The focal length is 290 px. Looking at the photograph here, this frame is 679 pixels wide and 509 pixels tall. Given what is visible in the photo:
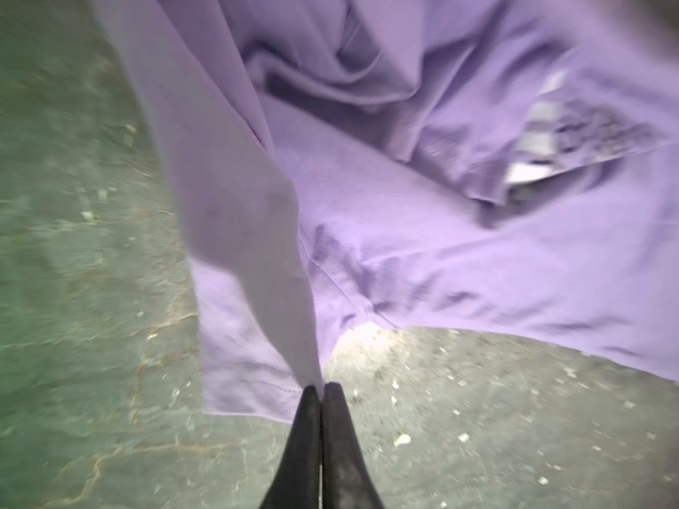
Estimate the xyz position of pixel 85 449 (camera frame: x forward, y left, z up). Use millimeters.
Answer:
(173, 159, -114)

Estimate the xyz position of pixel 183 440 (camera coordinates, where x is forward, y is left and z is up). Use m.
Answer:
(0.186, 0.103, -0.114)

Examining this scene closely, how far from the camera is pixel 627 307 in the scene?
224mm

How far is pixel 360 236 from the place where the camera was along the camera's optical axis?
151mm

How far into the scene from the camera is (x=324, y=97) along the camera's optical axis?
4.90 inches

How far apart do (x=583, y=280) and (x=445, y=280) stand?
10.4 centimetres

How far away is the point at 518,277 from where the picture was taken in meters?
0.191

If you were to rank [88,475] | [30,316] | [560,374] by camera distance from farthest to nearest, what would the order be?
[560,374], [88,475], [30,316]

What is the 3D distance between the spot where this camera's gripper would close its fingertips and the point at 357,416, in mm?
130

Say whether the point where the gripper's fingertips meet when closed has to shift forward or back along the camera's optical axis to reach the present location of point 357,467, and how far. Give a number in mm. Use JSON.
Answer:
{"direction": "back", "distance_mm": 32}

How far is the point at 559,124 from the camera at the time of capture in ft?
0.484

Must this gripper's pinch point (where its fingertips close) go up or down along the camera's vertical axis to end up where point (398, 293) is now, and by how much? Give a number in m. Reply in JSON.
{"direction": "up", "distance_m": 0.027}

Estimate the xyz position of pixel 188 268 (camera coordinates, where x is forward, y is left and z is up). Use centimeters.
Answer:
(15.1, 8.3, -0.7)

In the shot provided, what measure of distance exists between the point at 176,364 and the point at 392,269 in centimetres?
13.9

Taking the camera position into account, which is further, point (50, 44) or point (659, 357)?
point (659, 357)

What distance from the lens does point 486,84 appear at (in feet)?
0.431

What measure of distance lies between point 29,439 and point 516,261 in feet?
1.026

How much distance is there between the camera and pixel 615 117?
0.492 feet

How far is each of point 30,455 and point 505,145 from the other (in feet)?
1.042

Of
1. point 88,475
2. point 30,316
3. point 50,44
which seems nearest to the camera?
point 50,44

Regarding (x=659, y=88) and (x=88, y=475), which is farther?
(x=88, y=475)

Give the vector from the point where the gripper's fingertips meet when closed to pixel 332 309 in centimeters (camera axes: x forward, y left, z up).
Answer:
(7.2, -0.2, 1.8)

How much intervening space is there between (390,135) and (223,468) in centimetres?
22.8

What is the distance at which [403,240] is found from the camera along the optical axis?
0.498 feet

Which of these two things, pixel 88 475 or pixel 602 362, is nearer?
pixel 88 475

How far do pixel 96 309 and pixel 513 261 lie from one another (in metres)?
0.244

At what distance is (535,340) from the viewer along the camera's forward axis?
218mm
